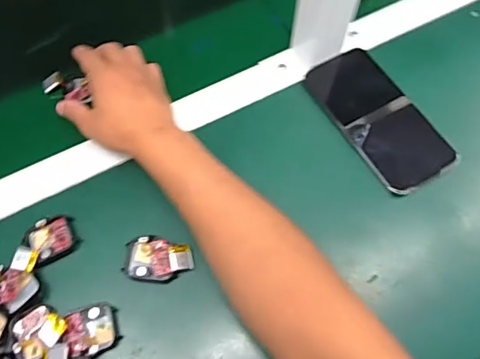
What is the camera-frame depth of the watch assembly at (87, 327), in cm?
40.3
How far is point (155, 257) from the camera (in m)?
0.419
